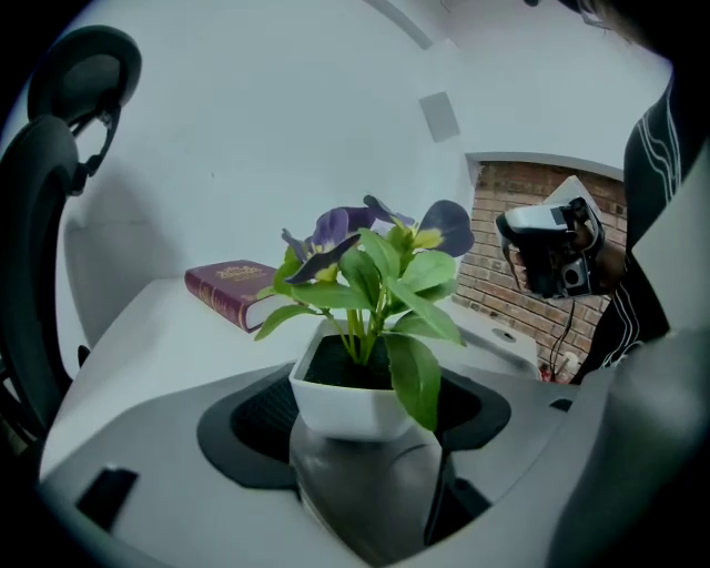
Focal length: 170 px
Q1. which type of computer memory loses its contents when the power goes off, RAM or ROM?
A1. RAM

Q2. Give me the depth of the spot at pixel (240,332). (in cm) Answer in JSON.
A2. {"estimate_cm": 19.7}

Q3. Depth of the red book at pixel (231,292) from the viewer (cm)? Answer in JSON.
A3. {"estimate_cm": 21.1}

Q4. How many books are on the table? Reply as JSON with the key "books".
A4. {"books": 1}

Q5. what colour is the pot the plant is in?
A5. White

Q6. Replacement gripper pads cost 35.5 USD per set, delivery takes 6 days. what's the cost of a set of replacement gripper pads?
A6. A set of replacement gripper pads costs 35.5 USD.

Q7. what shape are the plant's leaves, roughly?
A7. Oval with pointed tips

